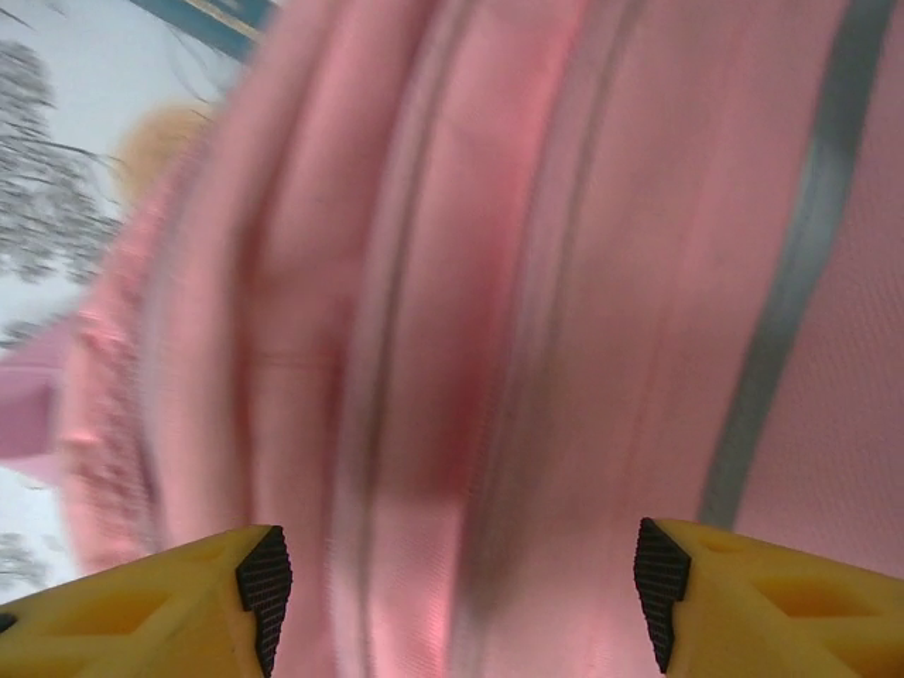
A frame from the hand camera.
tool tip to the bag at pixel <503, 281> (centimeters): 5.1
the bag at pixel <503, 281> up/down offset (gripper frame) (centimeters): 3.5 up
